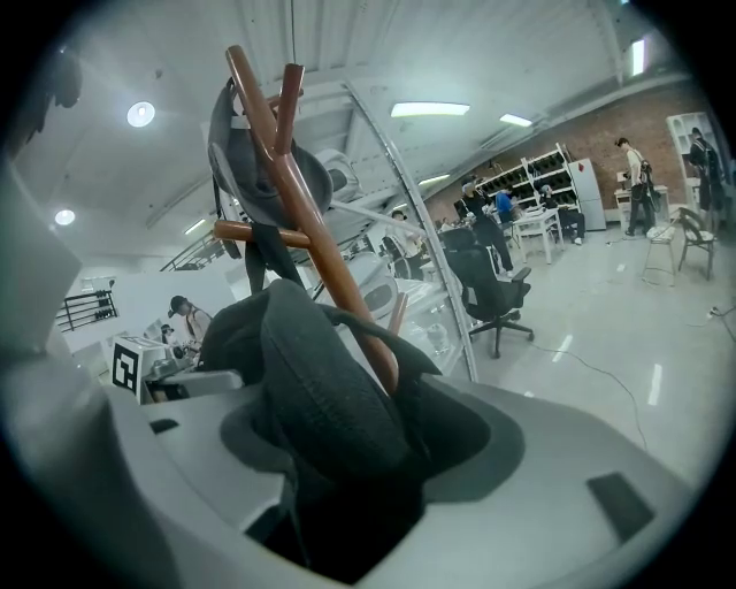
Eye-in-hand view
What distance is pixel x=332, y=269 from the camera at? Use a full sentence. Seen from the camera, pixel x=332, y=269 lies at a depth of 18.0 cm.
What distance is pixel x=237, y=155 from the camera at? Use a full sentence. Seen from the camera, pixel x=237, y=155 lies at a depth of 13.2 cm.
What distance is pixel x=445, y=349 from the camera at? Use a full sentence. Seen from the camera, pixel x=445, y=349 lies at a depth of 77.2 cm.
What distance is pixel x=477, y=365 from the camera at? Use a full sentence. Seen from the camera, pixel x=477, y=365 lies at a depth of 134.0 cm.
